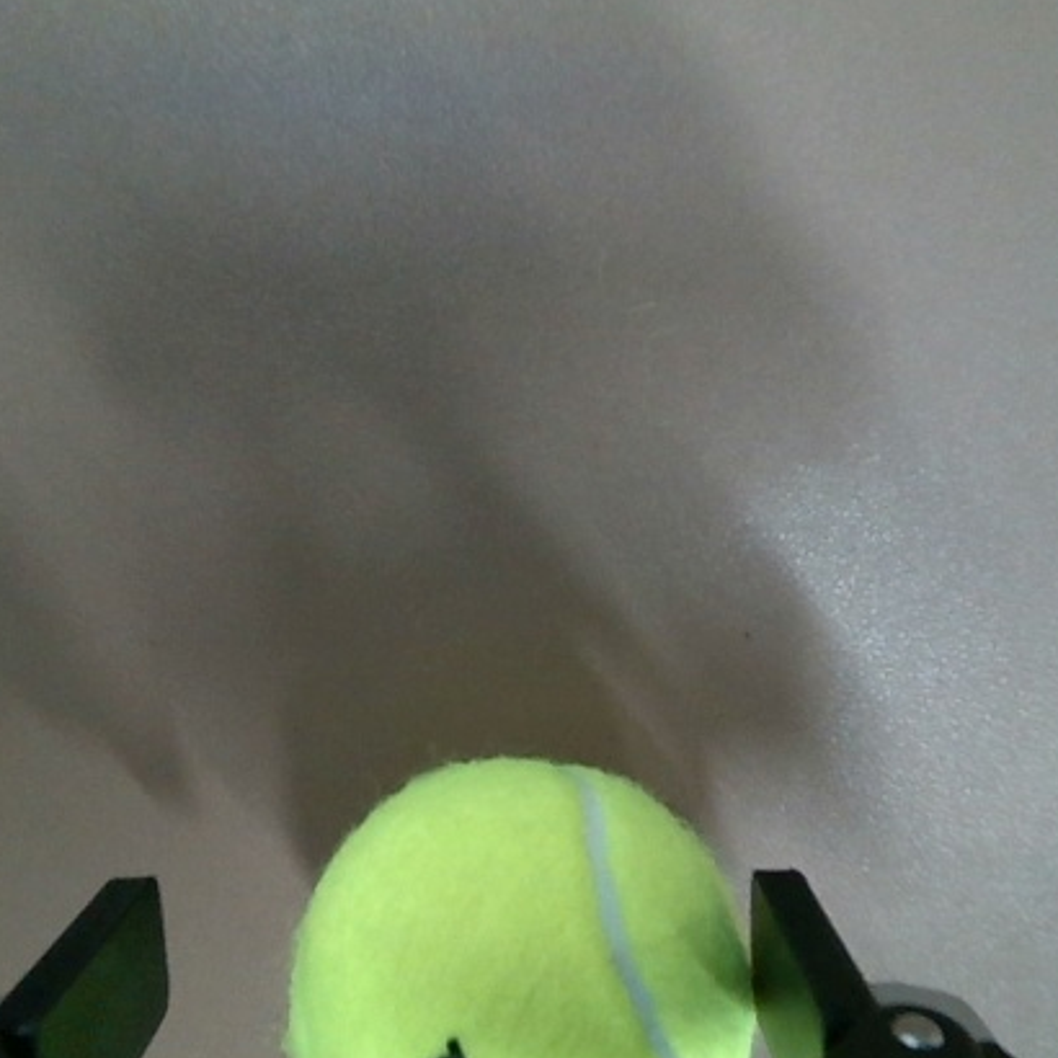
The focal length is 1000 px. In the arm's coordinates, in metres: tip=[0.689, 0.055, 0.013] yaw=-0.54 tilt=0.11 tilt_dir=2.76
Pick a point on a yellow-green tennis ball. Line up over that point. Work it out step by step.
Yellow-green tennis ball: at (525, 961)
Where the gripper would land: (459, 914)
Error right in the image ≈ 0.015 m
Error up in the image ≈ 0.015 m (measured in the arm's xy plane; from this camera angle, the point appears below the landing spot)
Image right, in the arm's axes = (cos(yaw), sin(yaw)) = (cos(-0.54), sin(-0.54)) = (0.858, -0.514)
Image up, in the arm's axes = (-sin(yaw), cos(yaw)) = (0.514, 0.858)
Move = error right × image right + error up × image up = 0.015 × (0.858, -0.514) + 0.015 × (0.514, 0.858) = (0.021, 0.005) m
Goal = tip + move = (0.689, 0.055) + (0.021, 0.005) = (0.710, 0.060) m
Distance to move = √(0.021² + 0.005²) = 0.022 m
Lined up to begin with (within 0.02 m)? 0.022 ≥ 0.02, so no
